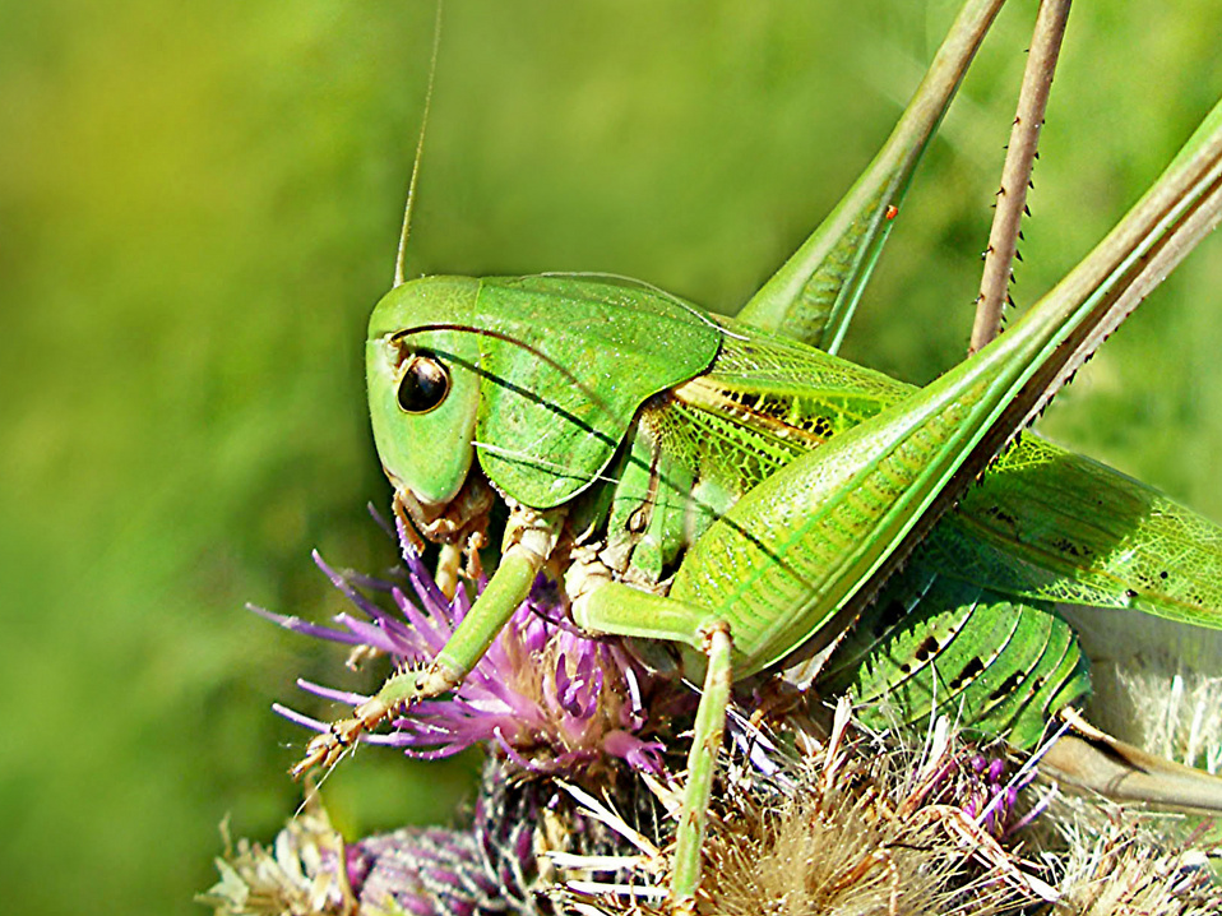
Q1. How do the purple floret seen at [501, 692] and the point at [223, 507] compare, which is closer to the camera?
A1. the purple floret seen at [501, 692]

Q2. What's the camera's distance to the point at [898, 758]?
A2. 2.4 inches

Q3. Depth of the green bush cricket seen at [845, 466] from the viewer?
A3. 2.3 inches

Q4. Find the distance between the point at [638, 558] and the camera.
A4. 2.5 inches

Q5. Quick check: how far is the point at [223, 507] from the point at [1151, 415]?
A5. 2.2 inches

